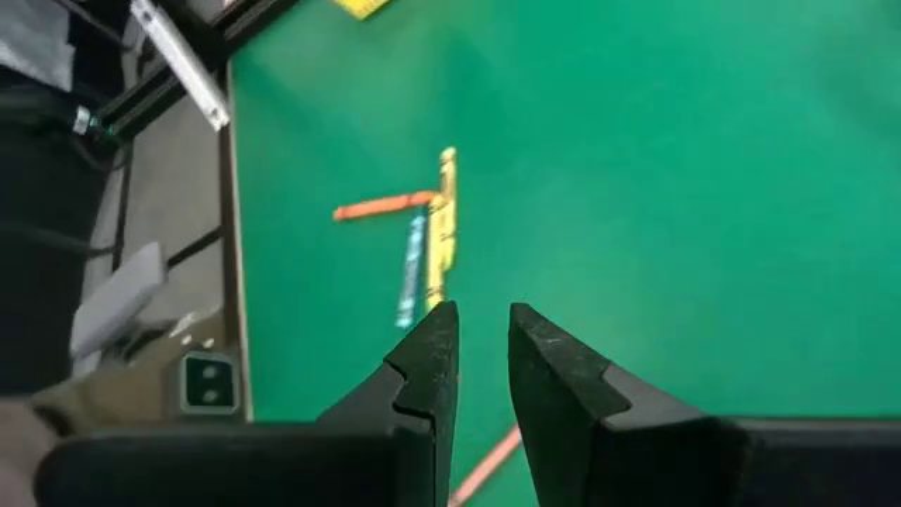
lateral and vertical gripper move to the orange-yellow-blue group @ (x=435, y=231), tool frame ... left: 2 cm; down: 4 cm
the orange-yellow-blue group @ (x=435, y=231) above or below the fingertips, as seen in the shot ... above
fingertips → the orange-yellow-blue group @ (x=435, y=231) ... 21 cm
